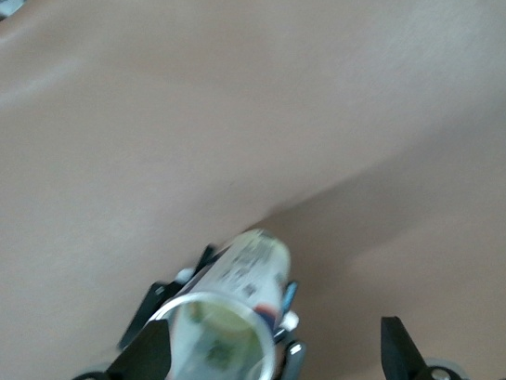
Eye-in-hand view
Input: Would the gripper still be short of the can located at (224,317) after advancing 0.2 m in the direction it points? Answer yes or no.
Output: no
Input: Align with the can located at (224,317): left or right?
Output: The can located at (224,317)? left.
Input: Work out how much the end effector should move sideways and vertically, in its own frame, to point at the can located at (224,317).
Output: Shift 0.040 m to the left and 0.035 m down.
